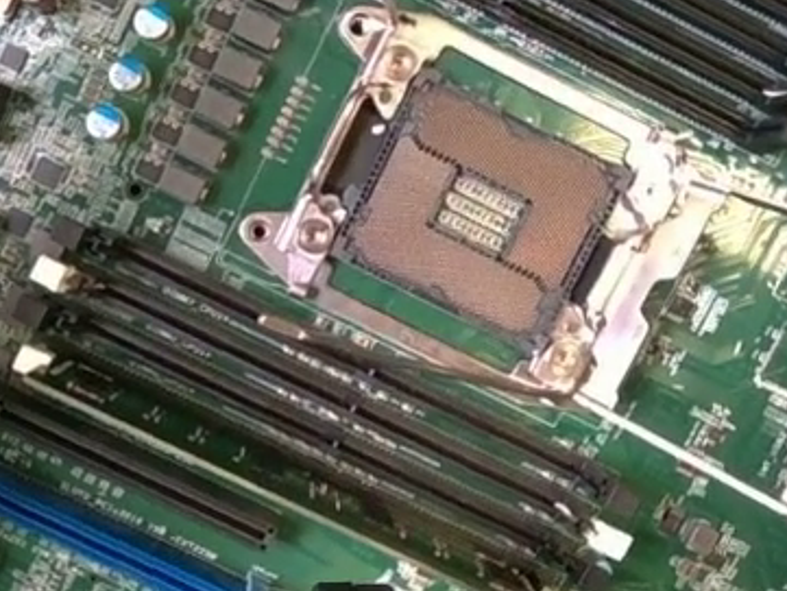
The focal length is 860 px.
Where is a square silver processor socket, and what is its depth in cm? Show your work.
Location: (478, 206)
Edges: (412, 351), (550, 71)
Size in pixels = sqrt((550 - 412)^2 + (351 - 71)^2) = 312 px
True size ≈ 7.7 cm
Depth = focal length * true size / size in pixels = 860 * 7.7 / 312 = 21.2 cm
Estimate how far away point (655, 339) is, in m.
0.219
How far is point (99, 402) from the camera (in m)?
0.192
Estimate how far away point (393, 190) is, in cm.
21.3
